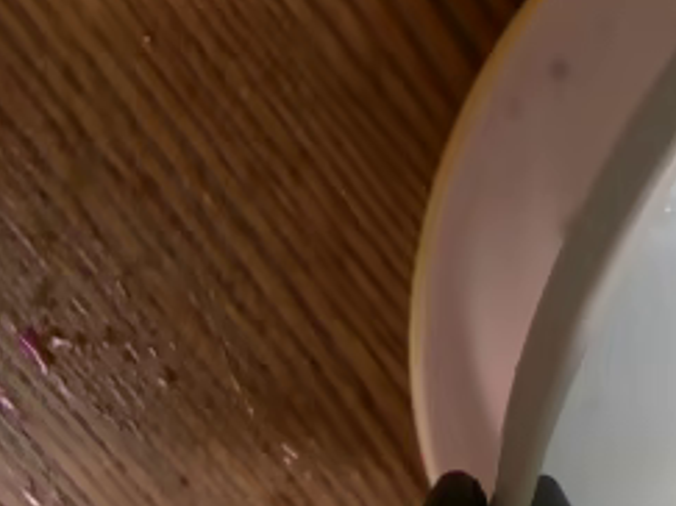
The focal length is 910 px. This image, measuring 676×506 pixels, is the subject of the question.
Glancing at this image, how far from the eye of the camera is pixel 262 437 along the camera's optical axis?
0.568 feet

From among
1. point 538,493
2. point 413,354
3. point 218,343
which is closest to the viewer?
point 538,493

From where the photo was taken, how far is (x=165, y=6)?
0.509 ft

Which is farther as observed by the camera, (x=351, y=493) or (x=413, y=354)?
(x=351, y=493)

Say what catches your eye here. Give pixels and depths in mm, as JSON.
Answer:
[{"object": "white plate", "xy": [521, 170], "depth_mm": 133}]

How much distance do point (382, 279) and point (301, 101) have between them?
0.116 feet

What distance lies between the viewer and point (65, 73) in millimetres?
157

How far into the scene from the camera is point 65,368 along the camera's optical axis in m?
0.168

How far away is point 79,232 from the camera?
16.3cm

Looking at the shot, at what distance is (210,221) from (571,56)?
0.229 feet

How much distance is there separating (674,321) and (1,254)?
0.380 feet

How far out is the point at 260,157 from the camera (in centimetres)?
16.2

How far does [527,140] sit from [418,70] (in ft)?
0.113

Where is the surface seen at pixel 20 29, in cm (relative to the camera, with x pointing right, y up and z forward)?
(-5.0, 3.6, 15.5)

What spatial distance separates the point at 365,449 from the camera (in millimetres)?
175

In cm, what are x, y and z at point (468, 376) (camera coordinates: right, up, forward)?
(2.1, -1.9, 14.1)

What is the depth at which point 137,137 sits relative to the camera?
160 millimetres

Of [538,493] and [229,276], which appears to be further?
[229,276]
